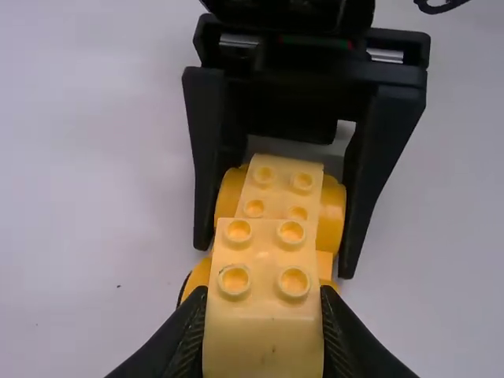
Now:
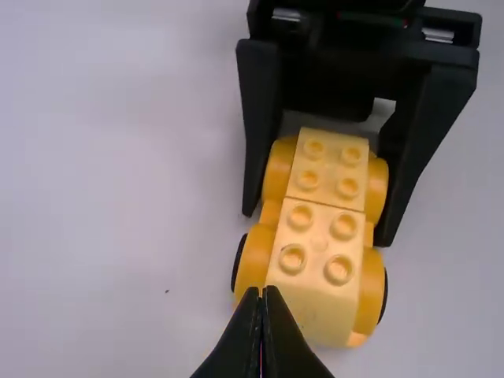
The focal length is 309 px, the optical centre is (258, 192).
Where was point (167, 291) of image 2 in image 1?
[119, 287]
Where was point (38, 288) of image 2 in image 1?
out of view
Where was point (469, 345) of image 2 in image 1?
[423, 332]
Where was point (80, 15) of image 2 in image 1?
[54, 29]
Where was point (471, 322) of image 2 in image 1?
[425, 310]
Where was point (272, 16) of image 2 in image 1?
moved
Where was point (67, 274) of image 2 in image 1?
[16, 272]
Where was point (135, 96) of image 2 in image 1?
[102, 102]
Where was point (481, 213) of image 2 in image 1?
[436, 206]
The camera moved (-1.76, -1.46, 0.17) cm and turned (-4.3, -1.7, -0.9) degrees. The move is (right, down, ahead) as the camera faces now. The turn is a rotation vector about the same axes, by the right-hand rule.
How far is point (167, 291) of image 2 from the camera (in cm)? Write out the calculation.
Same point in image 1: (119, 287)
Lens distortion: small
Without the rotation = (119, 287) rotated by (4.3, 1.7, 0.9) degrees = (131, 259)
Disparity in x = 131 - 167 = -36 px
Pixels from centre = 131 - 258 = -127 px
Depth = (focal length × move right - pixels from centre × move ahead) / disparity = (309 × (-1.76) - (-127) × 0.17) / (-36) = (-543.84 - (-21.59)) / (-36) = -522.25 / (-36) = 14.5 cm
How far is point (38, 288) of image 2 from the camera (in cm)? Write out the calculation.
Same point in image 1: out of view, so can't triangulate
Estimated depth ≈ 14.5 cm
